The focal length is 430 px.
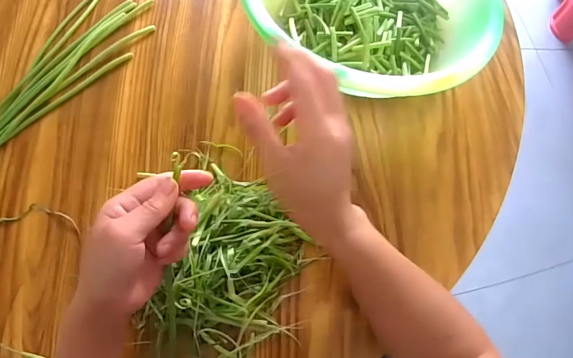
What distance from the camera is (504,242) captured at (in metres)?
1.172

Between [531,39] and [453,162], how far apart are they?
129.3 centimetres

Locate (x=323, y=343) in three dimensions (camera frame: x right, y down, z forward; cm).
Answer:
(3.4, 15.5, 37.9)

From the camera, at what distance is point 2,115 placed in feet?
1.445

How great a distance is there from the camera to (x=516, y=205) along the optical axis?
1.203 m

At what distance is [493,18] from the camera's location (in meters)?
0.398

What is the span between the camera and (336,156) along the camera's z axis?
297 mm

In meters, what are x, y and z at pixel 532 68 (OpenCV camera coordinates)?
(0.902, -0.393, 1.336)

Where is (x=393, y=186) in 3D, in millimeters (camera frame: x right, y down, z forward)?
(111, 9, 433)

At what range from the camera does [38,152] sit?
431mm

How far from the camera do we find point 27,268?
1.271 feet

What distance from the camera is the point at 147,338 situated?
1.219 feet

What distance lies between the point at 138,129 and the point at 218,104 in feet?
0.304

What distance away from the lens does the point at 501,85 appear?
0.479 m
